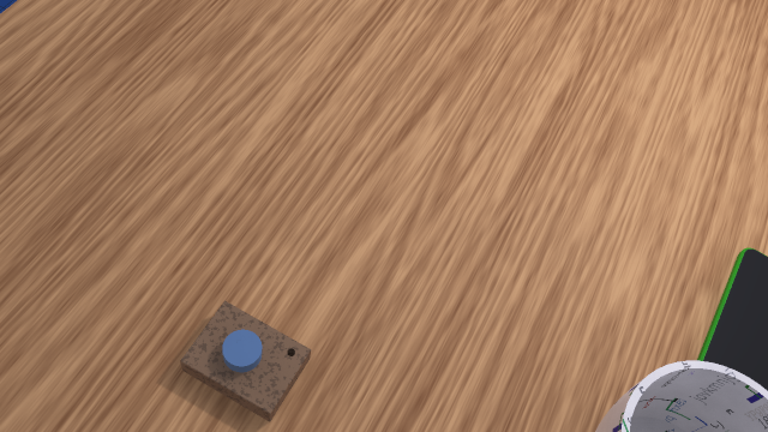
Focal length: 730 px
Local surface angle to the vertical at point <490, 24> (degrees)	90°
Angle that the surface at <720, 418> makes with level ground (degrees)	83°
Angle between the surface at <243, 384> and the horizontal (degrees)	0°
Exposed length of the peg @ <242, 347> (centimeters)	1.1 cm
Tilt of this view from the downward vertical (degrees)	33°
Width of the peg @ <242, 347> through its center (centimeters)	2.5 cm
